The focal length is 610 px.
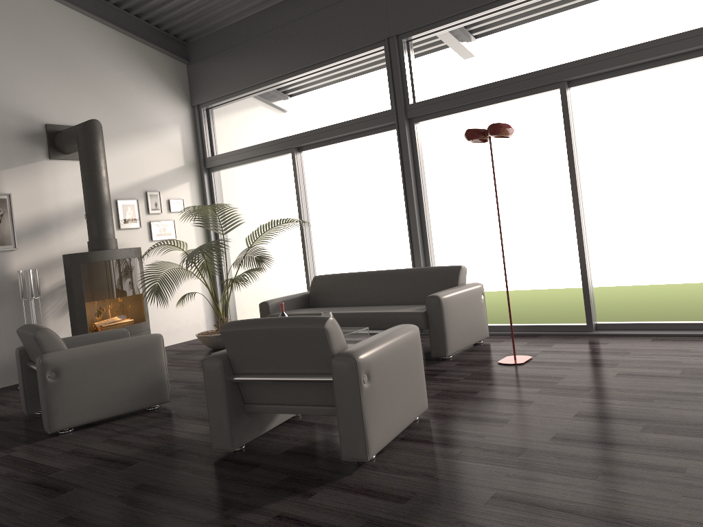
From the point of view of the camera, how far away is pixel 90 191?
6.28 m

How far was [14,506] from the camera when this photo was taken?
9.39 ft

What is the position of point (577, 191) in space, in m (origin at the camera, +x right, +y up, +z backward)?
(1.96, 0.43, -5.30)

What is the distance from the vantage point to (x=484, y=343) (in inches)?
214

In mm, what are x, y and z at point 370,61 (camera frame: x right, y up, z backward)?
(261, 2469, -8407)

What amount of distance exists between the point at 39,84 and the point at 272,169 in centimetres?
353

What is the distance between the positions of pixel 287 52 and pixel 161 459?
5069mm

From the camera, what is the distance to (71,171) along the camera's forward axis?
22.2 feet

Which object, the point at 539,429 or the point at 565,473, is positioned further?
the point at 539,429

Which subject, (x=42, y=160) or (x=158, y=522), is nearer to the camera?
(x=158, y=522)

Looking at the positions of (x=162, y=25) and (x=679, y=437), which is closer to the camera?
(x=679, y=437)

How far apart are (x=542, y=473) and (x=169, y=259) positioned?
6.03 metres

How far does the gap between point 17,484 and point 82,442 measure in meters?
0.64

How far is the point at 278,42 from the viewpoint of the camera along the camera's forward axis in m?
7.14

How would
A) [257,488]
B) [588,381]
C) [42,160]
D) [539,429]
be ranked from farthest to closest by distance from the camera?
1. [42,160]
2. [588,381]
3. [539,429]
4. [257,488]

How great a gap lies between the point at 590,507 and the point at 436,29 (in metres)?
4.85

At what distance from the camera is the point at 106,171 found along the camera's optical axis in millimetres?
6416

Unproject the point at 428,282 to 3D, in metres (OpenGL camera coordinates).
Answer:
(0.71, -0.39, -5.66)

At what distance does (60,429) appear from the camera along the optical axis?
157 inches

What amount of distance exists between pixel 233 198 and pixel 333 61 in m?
2.77

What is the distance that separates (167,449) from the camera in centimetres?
345

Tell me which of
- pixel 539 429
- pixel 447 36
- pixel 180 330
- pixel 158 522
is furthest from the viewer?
pixel 180 330

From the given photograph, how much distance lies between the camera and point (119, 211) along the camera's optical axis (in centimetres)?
717
